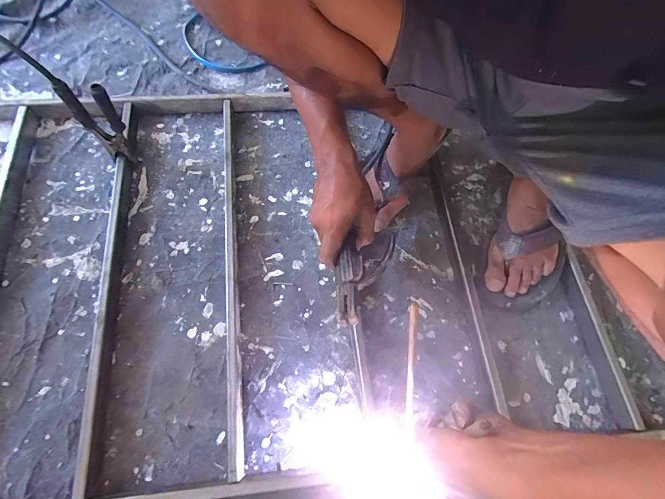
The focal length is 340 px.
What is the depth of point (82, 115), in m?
0.506
